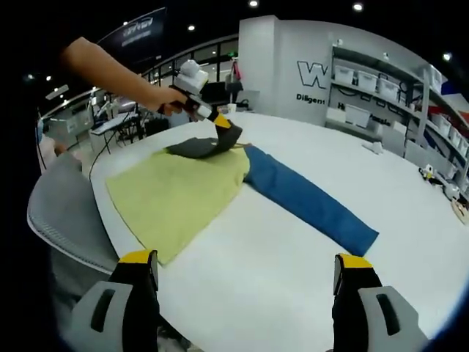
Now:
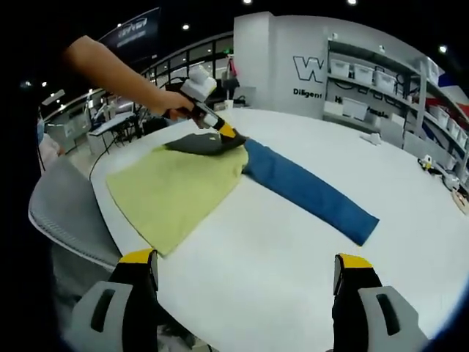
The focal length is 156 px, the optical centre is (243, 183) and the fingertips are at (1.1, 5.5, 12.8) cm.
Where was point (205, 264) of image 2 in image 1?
[204, 274]
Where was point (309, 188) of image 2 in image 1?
[310, 198]
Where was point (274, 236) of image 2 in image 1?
[274, 248]
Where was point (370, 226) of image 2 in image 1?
[369, 240]
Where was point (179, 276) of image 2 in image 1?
[178, 285]
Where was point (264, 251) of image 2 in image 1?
[263, 262]
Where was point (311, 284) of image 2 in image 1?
[311, 292]
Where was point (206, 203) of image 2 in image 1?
[206, 212]
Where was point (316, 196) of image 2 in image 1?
[317, 207]
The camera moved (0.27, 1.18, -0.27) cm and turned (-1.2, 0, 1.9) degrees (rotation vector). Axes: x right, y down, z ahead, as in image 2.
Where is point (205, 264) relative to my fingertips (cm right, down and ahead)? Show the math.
Match in image 1: (204, 274)
Lens distortion: too large to triangulate
Estimated depth ~ 17.3 cm
Right of the camera ~ -4.7 cm
Down from the camera ~ 10.2 cm
From the fingertips = (right, down, depth) - fingertips = (-4.7, 10.2, 17.3) - (1.1, 5.5, 12.8) = (-5.8, 4.7, 4.5) cm
If I closed now, would that point be between the fingertips? no
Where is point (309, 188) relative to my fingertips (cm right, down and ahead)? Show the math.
Match in image 1: (310, 198)
Lens distortion: small
Without the rotation = (310, 198) rotated by (1.2, 0, -1.9) degrees = (310, 192)
Disparity in y = 192 - 188 = 4 px, too small to triangulate
Estimated depth ~ 29.7 cm
Right of the camera ~ 13.5 cm
Down from the camera ~ 1.0 cm
From the fingertips = (right, down, depth) - fingertips = (13.5, 1.0, 29.7) - (1.1, 5.5, 12.8) = (12.4, -4.5, 16.9) cm
If I closed now, would that point be between the fingertips? no
